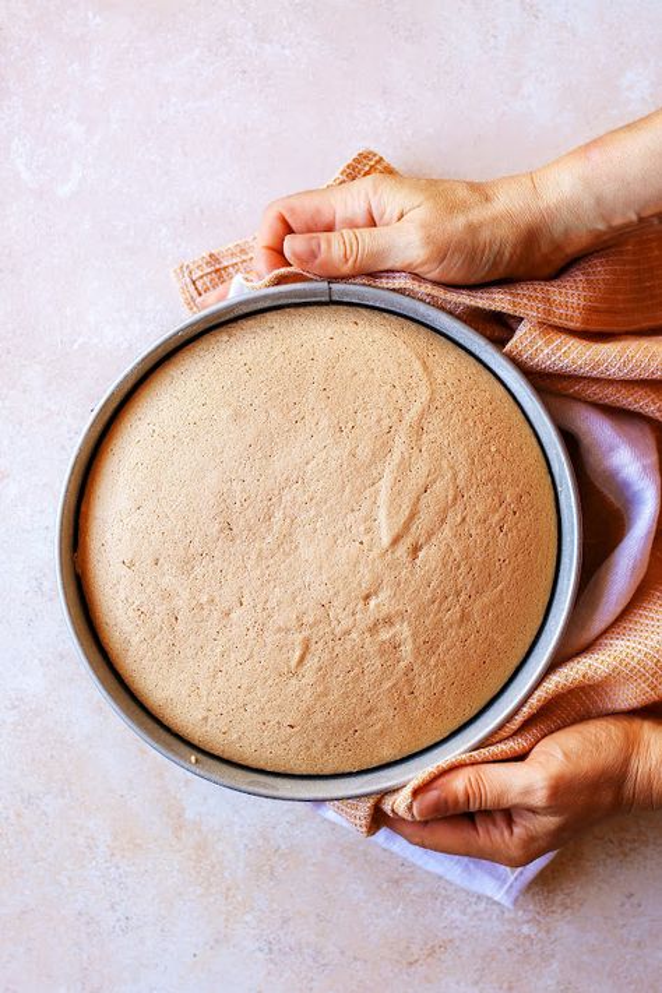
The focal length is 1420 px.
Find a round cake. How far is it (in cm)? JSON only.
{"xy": [316, 539], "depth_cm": 68.4}
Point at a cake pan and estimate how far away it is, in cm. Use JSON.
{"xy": [393, 768], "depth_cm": 72.3}
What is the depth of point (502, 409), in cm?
71.1
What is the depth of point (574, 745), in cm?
74.2
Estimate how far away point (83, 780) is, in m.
0.842
